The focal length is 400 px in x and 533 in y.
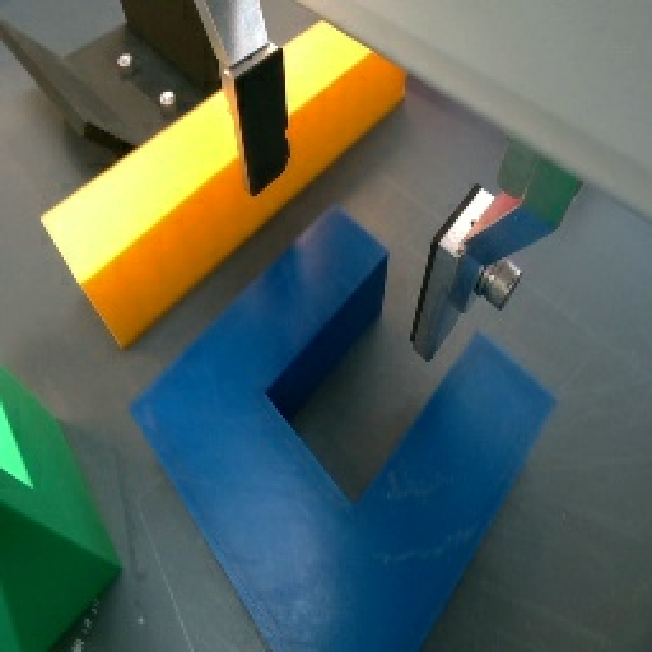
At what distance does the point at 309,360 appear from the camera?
147 millimetres

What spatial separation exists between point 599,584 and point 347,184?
0.17 metres

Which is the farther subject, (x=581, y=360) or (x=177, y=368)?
(x=581, y=360)

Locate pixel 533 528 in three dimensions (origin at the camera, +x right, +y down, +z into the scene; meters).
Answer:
(0.076, 0.054, 0.139)

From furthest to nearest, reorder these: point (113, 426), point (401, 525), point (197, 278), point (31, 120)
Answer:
point (31, 120) → point (197, 278) → point (113, 426) → point (401, 525)

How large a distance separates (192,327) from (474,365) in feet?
0.40

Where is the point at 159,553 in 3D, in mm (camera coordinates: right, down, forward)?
(-57, 61, 140)

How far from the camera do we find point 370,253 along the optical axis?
157mm

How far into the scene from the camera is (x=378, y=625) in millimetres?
103

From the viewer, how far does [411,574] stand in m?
0.11

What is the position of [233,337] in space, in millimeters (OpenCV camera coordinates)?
(-31, 3, 142)

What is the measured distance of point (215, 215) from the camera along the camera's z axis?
0.18m

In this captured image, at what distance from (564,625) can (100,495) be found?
16.5 centimetres

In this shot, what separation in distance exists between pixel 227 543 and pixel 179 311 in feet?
0.32

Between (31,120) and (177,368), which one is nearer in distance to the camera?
(177,368)

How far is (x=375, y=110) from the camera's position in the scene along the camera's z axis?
0.23 meters

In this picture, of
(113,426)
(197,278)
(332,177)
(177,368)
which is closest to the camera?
(177,368)

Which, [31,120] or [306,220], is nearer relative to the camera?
[306,220]

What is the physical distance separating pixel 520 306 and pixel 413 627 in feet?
0.40

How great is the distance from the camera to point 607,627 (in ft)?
0.41

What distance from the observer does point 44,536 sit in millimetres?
102

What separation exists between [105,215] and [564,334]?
198 millimetres

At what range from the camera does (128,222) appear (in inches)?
6.26
